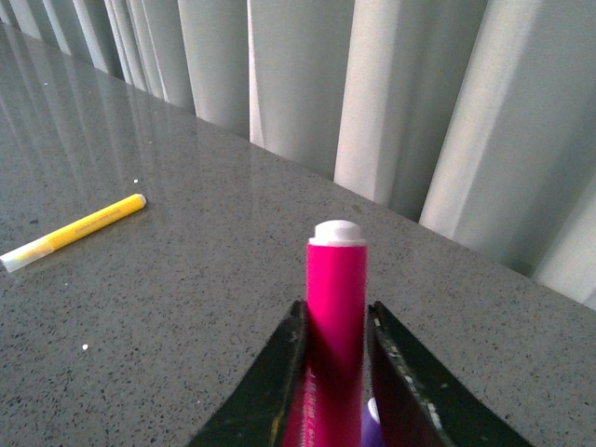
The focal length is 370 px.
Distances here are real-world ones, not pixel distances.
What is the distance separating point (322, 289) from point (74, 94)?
742 millimetres

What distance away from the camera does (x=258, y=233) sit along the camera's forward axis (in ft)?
1.22

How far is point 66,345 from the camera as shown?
10.41 inches

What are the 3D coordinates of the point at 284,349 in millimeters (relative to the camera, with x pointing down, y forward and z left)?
(25, 77, 3)

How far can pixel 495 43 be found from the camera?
26.4 centimetres

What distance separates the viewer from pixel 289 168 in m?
0.48

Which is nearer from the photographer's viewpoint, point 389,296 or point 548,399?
point 548,399

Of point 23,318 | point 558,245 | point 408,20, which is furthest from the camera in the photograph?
point 558,245

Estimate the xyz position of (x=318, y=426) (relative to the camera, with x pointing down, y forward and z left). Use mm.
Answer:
(48, 89, -5)

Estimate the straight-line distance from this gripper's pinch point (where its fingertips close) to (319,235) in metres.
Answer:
0.02

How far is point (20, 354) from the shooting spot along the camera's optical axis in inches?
10.18

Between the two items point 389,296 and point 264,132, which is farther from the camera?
point 264,132

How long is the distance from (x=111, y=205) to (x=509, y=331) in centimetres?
39.8

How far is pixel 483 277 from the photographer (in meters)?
0.33

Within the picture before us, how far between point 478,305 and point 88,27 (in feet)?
2.62

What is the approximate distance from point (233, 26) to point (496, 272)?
0.42 m

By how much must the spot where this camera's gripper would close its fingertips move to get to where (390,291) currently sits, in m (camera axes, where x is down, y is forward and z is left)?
(0.032, 0.216, -0.071)

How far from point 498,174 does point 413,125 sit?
10.5 centimetres

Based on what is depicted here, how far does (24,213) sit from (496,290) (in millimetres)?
468

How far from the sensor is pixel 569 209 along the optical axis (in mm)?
326

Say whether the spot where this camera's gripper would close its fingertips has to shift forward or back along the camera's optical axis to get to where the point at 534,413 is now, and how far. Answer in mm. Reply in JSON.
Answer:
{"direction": "forward", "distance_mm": 135}

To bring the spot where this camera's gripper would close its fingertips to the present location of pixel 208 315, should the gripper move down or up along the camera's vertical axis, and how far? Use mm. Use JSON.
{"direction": "down", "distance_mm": 45}

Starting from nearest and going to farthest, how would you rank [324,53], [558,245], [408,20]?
[408,20], [558,245], [324,53]

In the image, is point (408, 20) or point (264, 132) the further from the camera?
point (264, 132)

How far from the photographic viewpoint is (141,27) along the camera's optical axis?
550 millimetres

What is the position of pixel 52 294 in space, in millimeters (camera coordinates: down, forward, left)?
(55, 301, 201)

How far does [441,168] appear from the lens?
1.170ft
